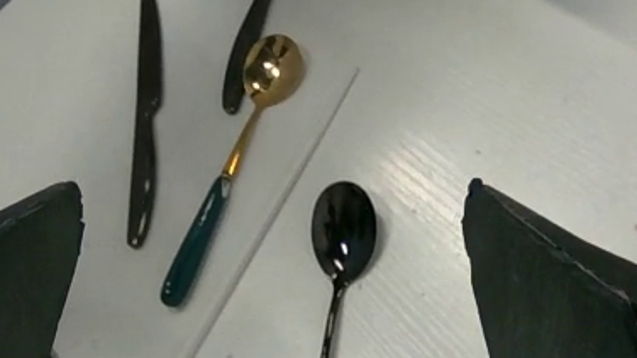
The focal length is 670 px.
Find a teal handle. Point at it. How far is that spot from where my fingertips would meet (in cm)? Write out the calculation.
Where the fingertips would meet: at (268, 201), depth ≈ 14.9 cm
Teal handle: at (190, 257), depth ≈ 39.7 cm
Forward = object depth - fingertip depth = 39.7 - 14.9 = 24.8 cm
Right of the fingertips ≈ -5.6 cm
Down from the fingertips ≈ 6.4 cm
Distance = √(forward² + right² + down²) = √(24.8² + (-5.6)² + 6.4²) = 26.2 cm
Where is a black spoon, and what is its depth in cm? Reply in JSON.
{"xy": [344, 219], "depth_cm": 35.8}
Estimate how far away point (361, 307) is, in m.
0.356
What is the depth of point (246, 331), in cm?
37.4
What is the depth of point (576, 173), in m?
0.346
